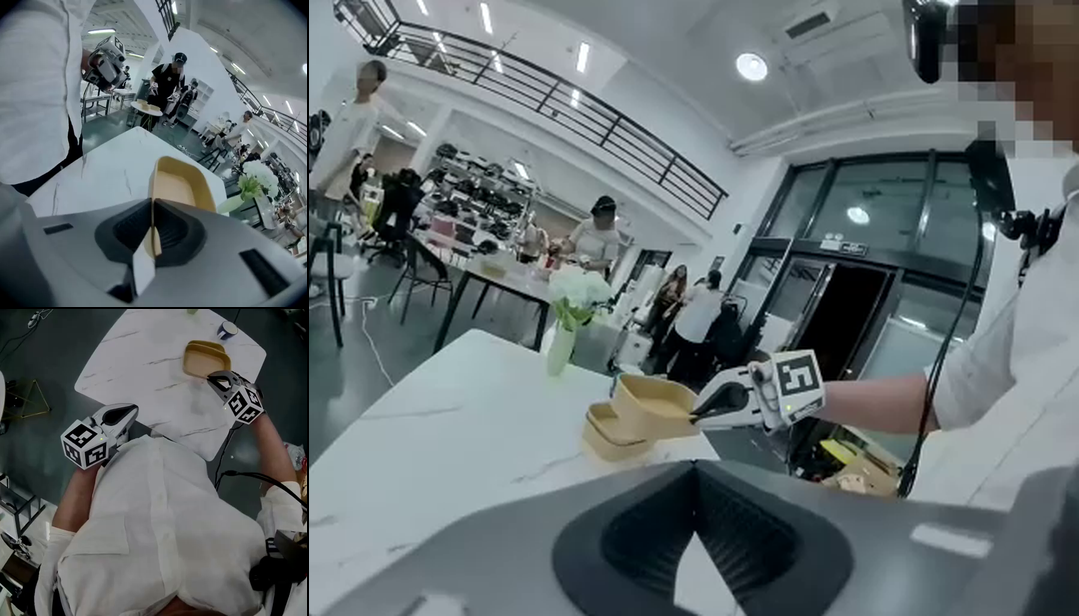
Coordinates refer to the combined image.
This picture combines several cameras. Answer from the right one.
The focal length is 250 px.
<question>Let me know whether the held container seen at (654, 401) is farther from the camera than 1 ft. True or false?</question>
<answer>true</answer>
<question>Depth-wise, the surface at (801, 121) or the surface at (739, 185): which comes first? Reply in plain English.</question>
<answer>The surface at (801, 121) is closer to the camera.</answer>
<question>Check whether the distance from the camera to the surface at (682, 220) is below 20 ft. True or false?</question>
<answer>true</answer>
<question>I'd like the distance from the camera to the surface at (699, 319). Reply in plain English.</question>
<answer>Around 11 ft.</answer>
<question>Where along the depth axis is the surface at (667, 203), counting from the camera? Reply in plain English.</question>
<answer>About 14 ft.</answer>
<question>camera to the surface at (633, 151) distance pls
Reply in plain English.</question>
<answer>Close to 13 ft.</answer>
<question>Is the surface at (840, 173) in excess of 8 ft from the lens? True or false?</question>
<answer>true</answer>
